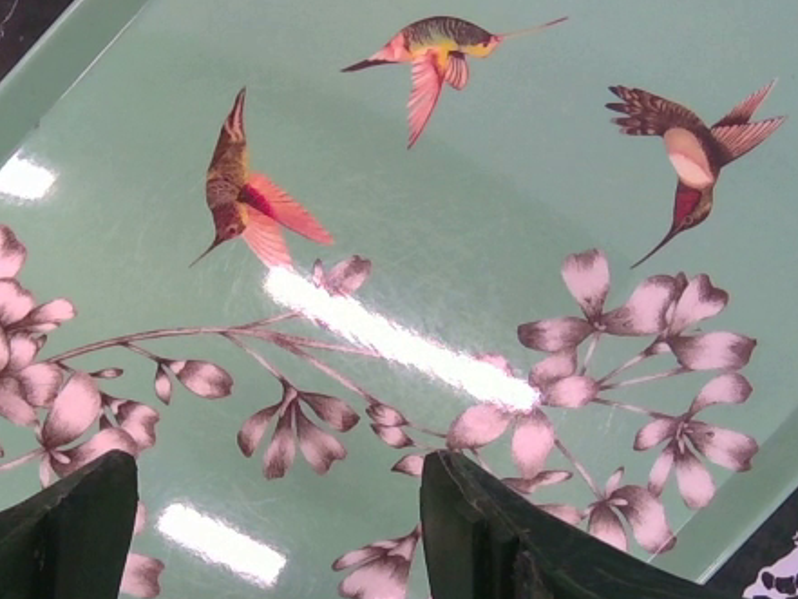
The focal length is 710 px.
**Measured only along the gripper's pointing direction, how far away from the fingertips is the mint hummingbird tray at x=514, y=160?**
0.149 m

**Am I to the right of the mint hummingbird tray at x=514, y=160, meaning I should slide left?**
Nope

